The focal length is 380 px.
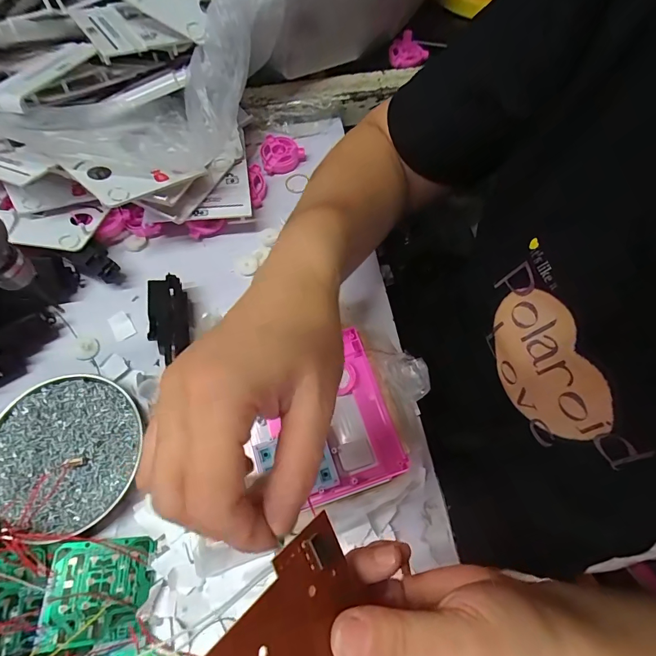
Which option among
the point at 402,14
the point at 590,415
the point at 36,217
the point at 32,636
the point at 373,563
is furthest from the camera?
the point at 402,14

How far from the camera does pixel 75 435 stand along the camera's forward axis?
0.349 meters

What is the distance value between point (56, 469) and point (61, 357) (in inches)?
4.42

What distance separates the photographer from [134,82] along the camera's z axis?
1.398ft

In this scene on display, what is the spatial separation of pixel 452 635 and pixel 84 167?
0.443 m

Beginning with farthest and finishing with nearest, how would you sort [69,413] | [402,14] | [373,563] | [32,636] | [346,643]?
1. [402,14]
2. [69,413]
3. [32,636]
4. [373,563]
5. [346,643]

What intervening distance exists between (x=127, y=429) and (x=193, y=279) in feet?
0.548

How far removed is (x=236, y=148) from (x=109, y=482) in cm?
36.7

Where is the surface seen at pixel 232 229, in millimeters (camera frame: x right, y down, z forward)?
(-112, -116, 447)

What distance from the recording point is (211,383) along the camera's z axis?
14.1 cm

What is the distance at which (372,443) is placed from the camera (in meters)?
0.331

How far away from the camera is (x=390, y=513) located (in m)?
0.328

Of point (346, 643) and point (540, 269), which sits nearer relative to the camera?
point (346, 643)

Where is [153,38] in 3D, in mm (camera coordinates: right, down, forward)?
(-180, -298, 394)

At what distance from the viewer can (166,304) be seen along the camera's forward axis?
383 millimetres

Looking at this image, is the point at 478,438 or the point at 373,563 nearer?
the point at 373,563

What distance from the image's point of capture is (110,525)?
1.076ft

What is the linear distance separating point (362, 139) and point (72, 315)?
34.4 centimetres

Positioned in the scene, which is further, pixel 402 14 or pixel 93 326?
pixel 402 14

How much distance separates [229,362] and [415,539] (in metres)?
0.271

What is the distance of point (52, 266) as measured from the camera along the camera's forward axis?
15.26 inches

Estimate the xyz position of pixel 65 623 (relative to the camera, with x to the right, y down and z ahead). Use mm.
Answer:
(-192, 216, 280)

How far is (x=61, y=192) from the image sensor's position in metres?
0.402
